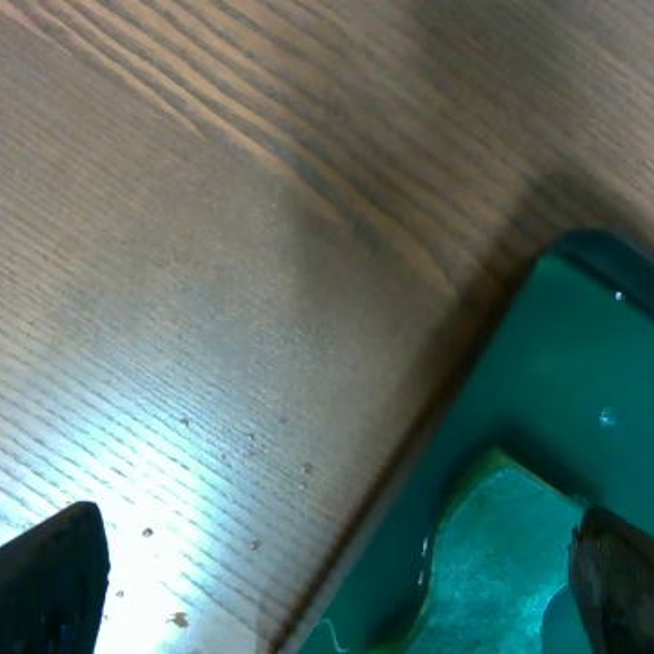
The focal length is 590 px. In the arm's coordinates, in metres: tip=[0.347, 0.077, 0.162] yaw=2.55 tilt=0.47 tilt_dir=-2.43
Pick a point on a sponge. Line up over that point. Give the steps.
Sponge: at (511, 518)
Spot straight below the gripper: (285, 401)
Error right in the image: about 0.094 m
Error up in the image: about -0.047 m
Image right, in the arm's axes = (cos(yaw), sin(yaw)) = (cos(2.55), sin(2.55)) = (-0.830, 0.558)
Image up, in the arm's axes = (-sin(yaw), cos(yaw)) = (-0.558, -0.830)
Move = error right * image right + error up * image up = 0.094 * (-0.830, 0.558) + (-0.047) * (-0.558, -0.830) = (-0.052, 0.091) m
New position = tip + move = (0.347, 0.077) + (-0.052, 0.091) = (0.295, 0.168) m
Distance to move = sqrt((-0.052)^2 + 0.091^2) = 0.105 m
Lined up before the move (within 0.02 m)? 0.105 >= 0.02, so no
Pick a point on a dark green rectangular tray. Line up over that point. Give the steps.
Dark green rectangular tray: at (636, 398)
Spot straight below the gripper: (285, 401)
Error right in the image: about 0.169 m
Error up in the image: about 0.001 m
Image right, in the arm's axes = (cos(yaw), sin(yaw)) = (cos(2.55), sin(2.55)) = (-0.830, 0.558)
Image up, in the arm's axes = (-sin(yaw), cos(yaw)) = (-0.558, -0.830)
Move = error right * image right + error up * image up = 0.169 * (-0.830, 0.558) + 0.001 * (-0.558, -0.830) = (-0.141, 0.093) m
New position = tip + move = (0.347, 0.077) + (-0.141, 0.093) = (0.206, 0.170) m
Distance to move = sqrt((-0.141)^2 + 0.093^2) = 0.169 m
Lined up before the move (within 0.02 m)? 0.169 >= 0.02, so no
